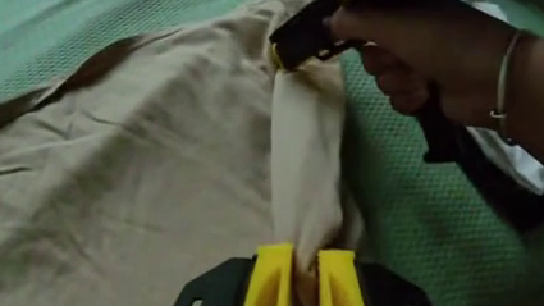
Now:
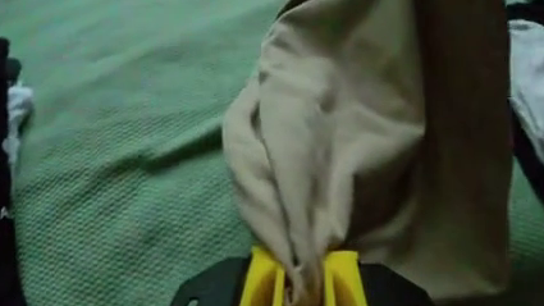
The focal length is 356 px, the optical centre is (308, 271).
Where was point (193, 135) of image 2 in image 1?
out of view
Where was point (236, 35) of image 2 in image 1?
[47, 74]
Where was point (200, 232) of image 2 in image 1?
out of view
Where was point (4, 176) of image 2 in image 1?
out of view
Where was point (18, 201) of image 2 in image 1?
out of view
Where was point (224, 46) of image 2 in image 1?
[32, 95]
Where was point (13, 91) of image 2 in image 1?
out of view
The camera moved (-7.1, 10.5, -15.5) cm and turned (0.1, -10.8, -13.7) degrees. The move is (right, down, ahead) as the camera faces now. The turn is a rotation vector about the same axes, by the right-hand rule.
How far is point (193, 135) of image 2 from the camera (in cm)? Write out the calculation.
In image 1: out of view, so can't triangulate
Depth by eye ≈ 47.3 cm
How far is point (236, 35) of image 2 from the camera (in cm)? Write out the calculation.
In image 1: (47, 74)
Lens distortion: too large to triangulate
Depth by eye ≈ 56.3 cm
